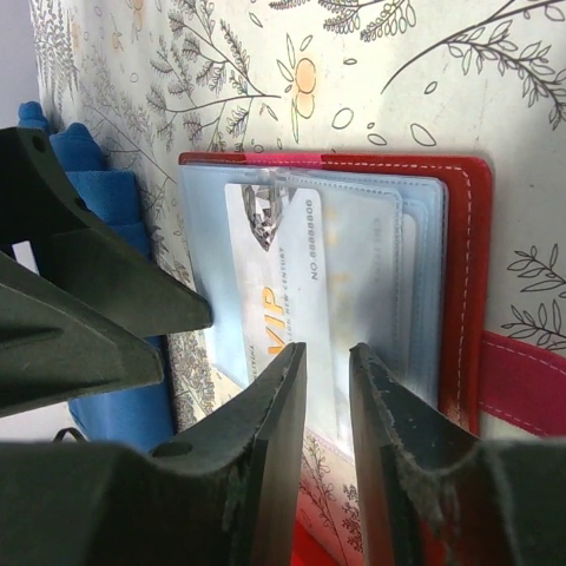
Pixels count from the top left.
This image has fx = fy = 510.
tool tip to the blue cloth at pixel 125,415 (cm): 22
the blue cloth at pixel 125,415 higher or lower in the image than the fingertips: lower
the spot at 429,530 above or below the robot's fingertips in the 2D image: below
